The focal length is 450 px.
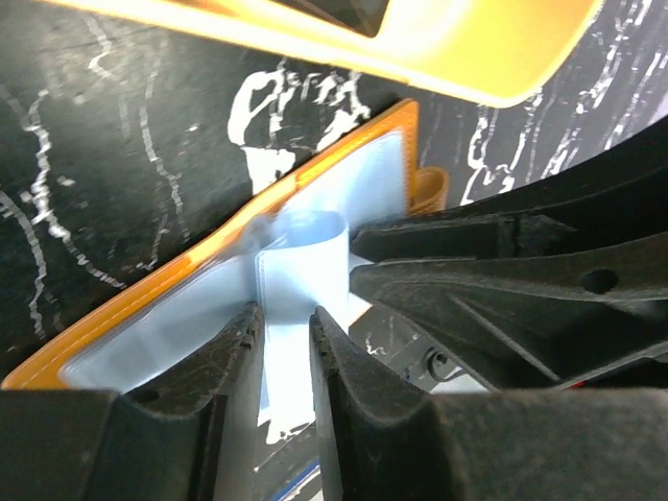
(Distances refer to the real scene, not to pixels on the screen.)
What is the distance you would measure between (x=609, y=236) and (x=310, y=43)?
142 millimetres

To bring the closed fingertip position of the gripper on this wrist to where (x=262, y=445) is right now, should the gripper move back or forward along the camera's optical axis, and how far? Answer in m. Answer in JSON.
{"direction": "forward", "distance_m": 0.091}

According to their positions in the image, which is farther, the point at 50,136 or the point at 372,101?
the point at 372,101

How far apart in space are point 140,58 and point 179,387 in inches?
2.72

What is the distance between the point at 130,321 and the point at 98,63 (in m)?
0.072

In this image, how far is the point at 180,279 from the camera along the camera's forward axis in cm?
13.3

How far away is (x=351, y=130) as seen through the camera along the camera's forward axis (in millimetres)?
158

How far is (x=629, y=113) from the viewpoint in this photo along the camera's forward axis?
43.7 centimetres

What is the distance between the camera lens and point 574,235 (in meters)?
0.167

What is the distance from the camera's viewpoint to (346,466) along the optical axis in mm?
66

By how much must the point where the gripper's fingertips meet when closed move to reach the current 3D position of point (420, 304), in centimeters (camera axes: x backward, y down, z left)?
(-1.8, 0.0, -4.7)

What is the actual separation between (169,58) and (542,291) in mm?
117

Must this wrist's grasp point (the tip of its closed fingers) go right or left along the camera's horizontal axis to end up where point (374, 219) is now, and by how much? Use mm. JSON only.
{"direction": "right", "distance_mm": 32}

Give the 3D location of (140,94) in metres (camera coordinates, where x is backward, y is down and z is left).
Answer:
(-0.097, -0.035, 0.043)

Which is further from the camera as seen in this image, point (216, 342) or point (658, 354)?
point (658, 354)

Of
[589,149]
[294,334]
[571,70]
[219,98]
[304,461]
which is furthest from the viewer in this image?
[589,149]

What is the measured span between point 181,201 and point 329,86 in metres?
0.058

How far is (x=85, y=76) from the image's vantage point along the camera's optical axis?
0.087 meters

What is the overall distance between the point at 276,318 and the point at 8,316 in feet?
0.254

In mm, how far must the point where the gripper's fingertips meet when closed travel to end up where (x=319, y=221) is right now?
31

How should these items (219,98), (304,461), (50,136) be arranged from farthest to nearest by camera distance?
(304,461) → (219,98) → (50,136)

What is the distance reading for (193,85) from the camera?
105mm

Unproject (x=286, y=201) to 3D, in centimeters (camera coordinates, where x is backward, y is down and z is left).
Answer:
(-14.7, -1.6, 1.6)

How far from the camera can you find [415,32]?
0.479 ft

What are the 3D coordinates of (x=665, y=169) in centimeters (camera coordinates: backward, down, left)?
(-14.7, -2.5, -10.1)

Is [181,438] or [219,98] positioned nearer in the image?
[181,438]

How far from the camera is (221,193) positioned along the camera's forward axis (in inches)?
5.09
